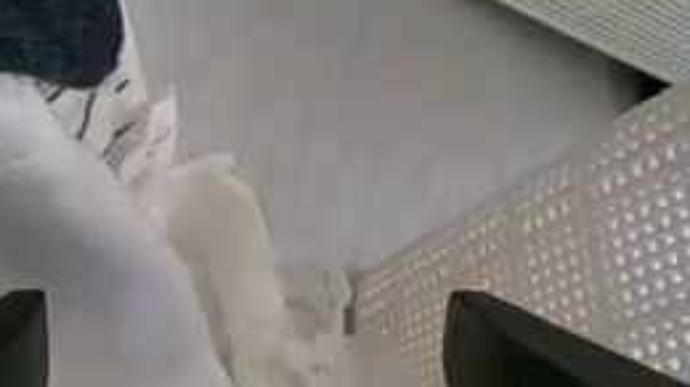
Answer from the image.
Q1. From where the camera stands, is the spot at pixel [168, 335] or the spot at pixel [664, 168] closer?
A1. spot at pixel [168, 335]

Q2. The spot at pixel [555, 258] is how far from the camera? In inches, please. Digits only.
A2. 8.1

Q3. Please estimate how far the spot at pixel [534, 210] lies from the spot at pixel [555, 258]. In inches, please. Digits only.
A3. 0.6

